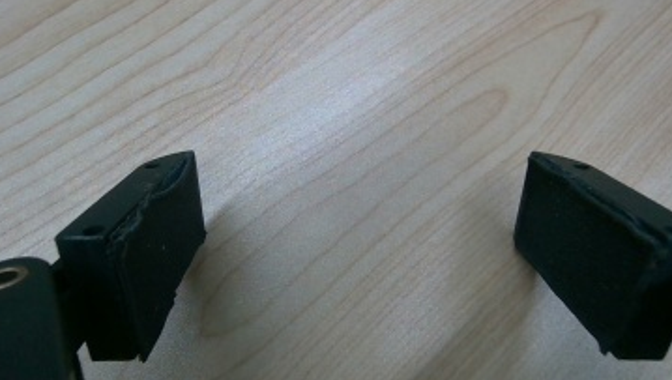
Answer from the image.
how far away is the spot at pixel x=201, y=19 from the camera in this shot
Report lengths in millimetres. 133 millimeters.
how far is the spot at pixel x=566, y=345 from the spot at pixel x=285, y=94 in real life
Report lengths in millimetres. 98 millimeters.
How much greater is the camera distance to the spot at pixel x=285, y=94 than to the spot at pixel x=343, y=311 (millimetres)? 24 millimeters.
